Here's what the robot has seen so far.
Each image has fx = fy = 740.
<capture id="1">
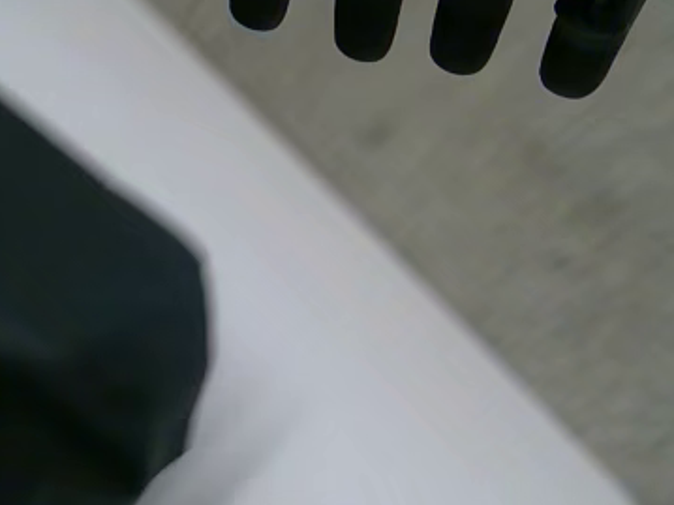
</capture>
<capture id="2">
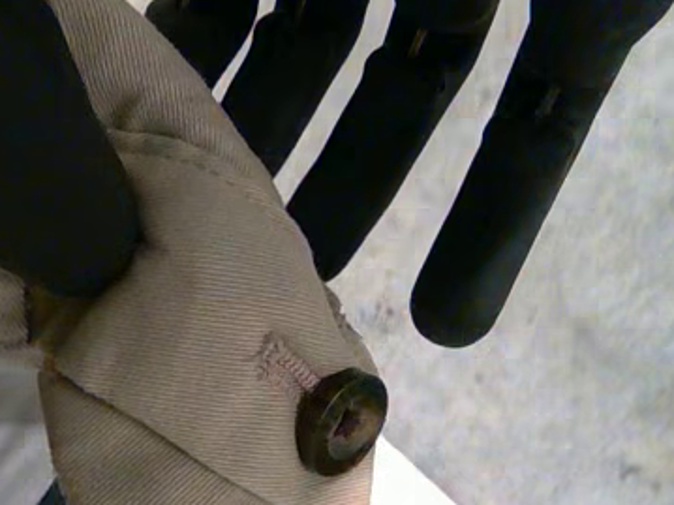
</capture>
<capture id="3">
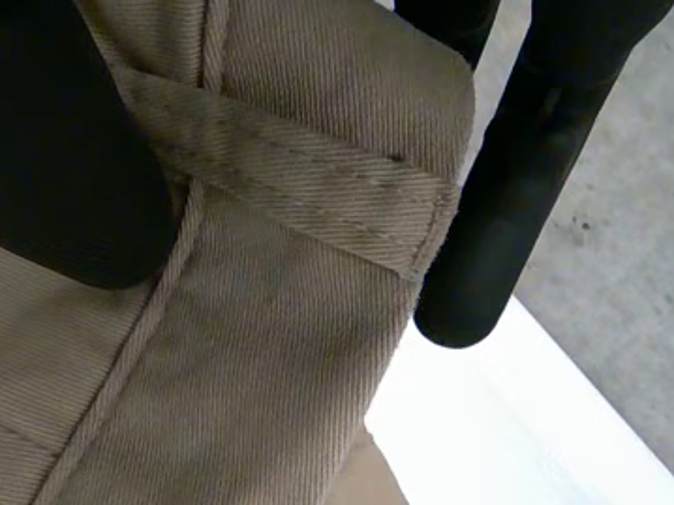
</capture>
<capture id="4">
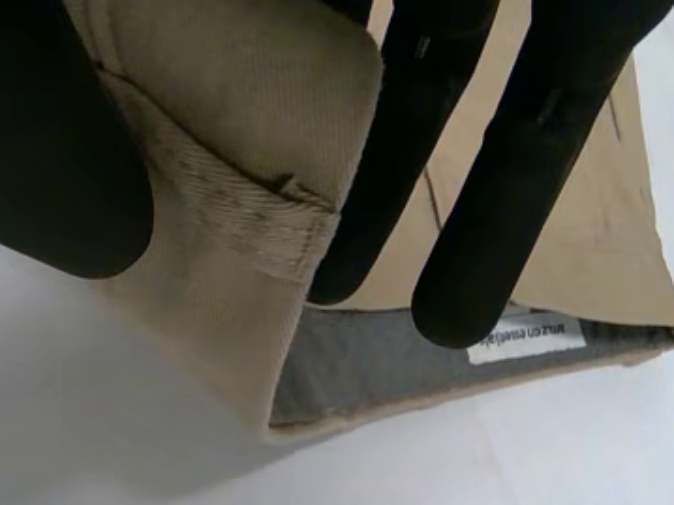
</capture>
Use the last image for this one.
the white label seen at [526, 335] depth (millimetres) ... 312
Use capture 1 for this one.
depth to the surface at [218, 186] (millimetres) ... 583
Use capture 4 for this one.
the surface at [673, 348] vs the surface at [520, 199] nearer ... surface at [520, 199]
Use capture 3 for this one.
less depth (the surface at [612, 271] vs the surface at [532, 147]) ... surface at [532, 147]
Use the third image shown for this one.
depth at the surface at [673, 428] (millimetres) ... 603
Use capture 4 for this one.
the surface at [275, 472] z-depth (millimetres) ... 223
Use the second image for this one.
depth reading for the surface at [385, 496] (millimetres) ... 493
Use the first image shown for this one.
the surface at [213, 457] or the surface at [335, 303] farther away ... surface at [335, 303]
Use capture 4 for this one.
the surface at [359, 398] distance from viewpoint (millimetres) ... 252
